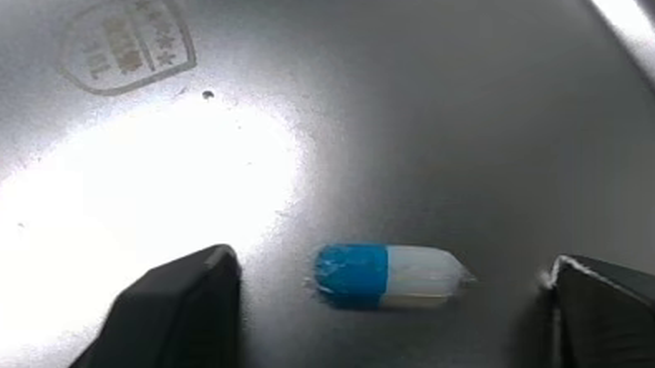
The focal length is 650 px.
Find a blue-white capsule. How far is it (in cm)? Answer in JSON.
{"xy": [357, 274], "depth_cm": 9.8}
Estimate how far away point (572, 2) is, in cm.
12.7
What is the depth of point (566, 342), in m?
0.104
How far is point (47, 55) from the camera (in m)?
0.114
